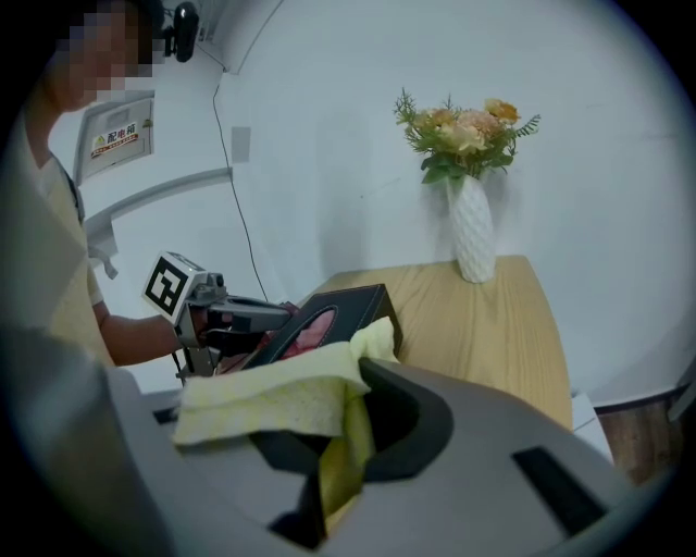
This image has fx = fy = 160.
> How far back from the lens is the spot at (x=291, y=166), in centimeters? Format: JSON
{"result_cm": 55.9}
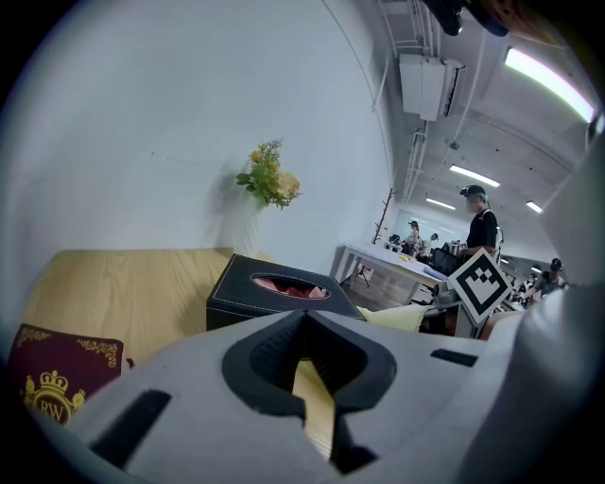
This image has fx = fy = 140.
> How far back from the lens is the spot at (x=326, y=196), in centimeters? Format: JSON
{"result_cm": 85.4}
